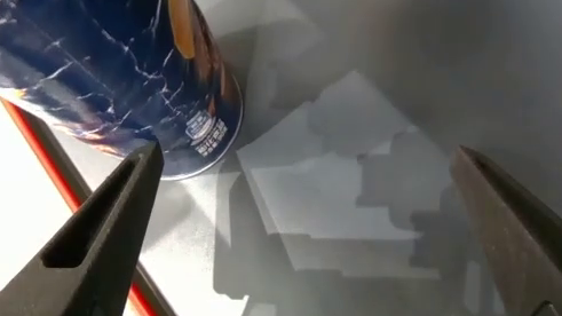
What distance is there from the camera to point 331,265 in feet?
0.572

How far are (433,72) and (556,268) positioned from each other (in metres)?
0.146

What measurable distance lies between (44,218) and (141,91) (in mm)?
132

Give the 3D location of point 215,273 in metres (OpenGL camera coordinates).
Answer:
(-0.031, -0.055, -0.176)

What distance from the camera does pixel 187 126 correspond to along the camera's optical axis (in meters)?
0.140

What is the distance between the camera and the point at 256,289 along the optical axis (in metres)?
0.172

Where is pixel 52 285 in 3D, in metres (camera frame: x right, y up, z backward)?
(-0.044, -0.024, -0.070)

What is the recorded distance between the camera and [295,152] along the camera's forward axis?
0.629ft

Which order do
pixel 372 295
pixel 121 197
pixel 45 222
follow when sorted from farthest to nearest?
1. pixel 45 222
2. pixel 372 295
3. pixel 121 197

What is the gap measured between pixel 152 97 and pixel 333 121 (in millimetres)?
107

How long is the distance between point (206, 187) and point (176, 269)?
4.2cm

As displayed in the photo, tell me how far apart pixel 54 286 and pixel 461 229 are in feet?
0.550

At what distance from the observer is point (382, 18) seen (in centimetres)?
21.4

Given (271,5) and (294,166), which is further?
(271,5)

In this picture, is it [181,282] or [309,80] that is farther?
[309,80]

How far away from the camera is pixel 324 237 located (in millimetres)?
178

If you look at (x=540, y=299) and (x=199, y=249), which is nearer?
(x=540, y=299)

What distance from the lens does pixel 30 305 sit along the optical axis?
6.7 centimetres

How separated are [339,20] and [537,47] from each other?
109 mm

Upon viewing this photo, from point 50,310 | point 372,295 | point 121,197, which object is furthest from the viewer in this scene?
point 372,295

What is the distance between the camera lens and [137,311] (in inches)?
6.90

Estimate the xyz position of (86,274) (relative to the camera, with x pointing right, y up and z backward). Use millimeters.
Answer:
(-39, -23, -73)

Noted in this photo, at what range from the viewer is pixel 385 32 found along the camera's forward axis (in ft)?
0.691
